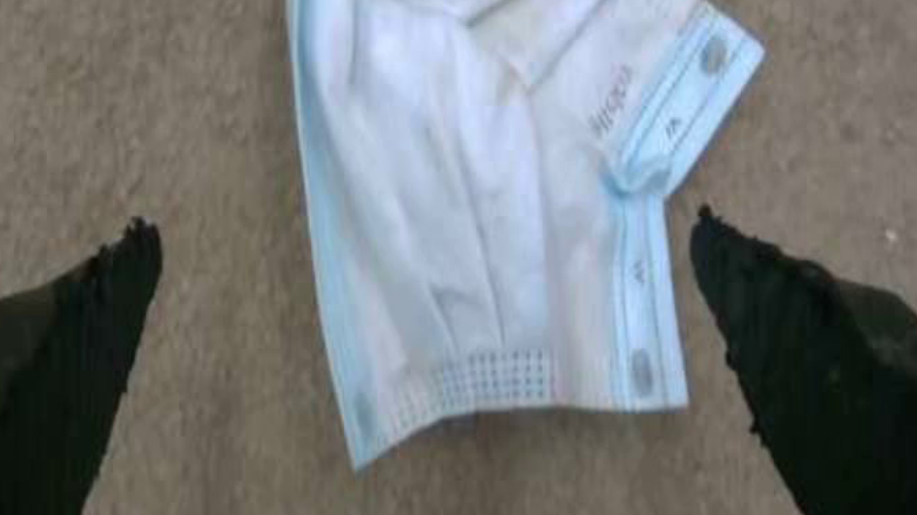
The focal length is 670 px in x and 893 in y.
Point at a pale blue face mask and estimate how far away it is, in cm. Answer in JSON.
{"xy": [486, 153], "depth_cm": 15.4}
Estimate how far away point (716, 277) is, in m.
0.119
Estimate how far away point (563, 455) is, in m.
0.161
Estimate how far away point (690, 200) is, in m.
0.169
